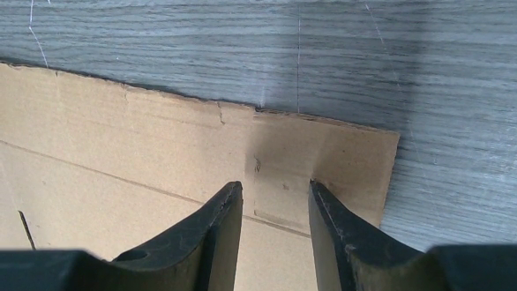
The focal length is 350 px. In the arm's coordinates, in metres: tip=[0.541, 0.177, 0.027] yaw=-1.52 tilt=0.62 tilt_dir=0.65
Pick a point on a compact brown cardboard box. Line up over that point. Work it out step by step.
Compact brown cardboard box: at (108, 162)
Going straight down, the gripper lands at: (279, 178)
Offset right in the picture ≈ -0.105 m
Offset up in the picture ≈ -0.010 m, after correcting for the viewing angle (in raw pixels, the point is above the landing spot)
Picture right, in the arm's axes = (cos(yaw), sin(yaw)) = (cos(-1.52), sin(-1.52)) = (0.051, -0.999)
Picture up, in the arm's axes = (-sin(yaw), cos(yaw)) = (0.999, 0.051)
Move = offset right × picture right + offset up × picture up = -0.105 × (0.051, -0.999) + (-0.010) × (0.999, 0.051) = (-0.015, 0.104) m
New position = tip + move = (0.541, 0.177) + (-0.015, 0.104) = (0.526, 0.281) m
Length of the move = √((-0.015)² + 0.104²) = 0.105 m
Lined up before the move (within 0.02 m)? 0.105 ≥ 0.02, so no
